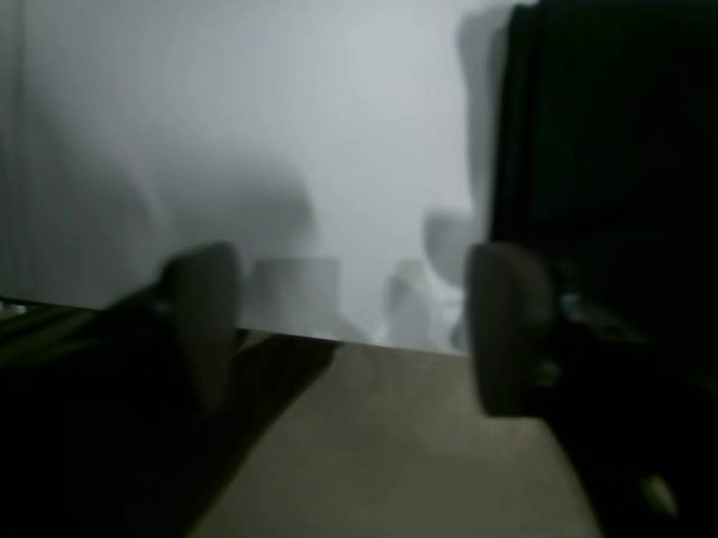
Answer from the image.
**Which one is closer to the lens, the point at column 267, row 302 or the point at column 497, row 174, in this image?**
point at column 497, row 174

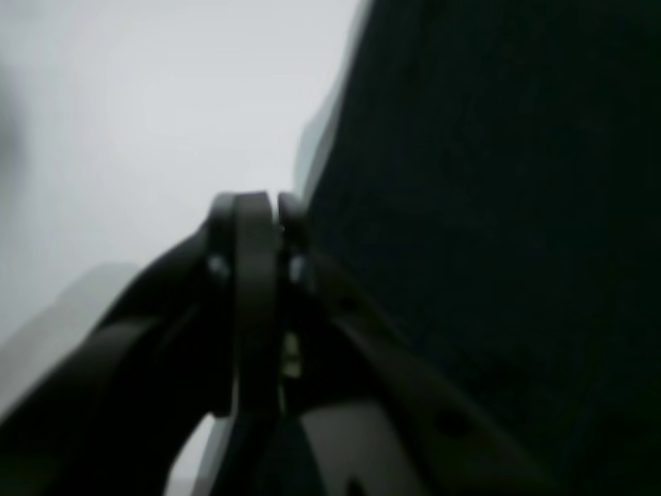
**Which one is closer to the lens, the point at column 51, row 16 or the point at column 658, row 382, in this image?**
point at column 51, row 16

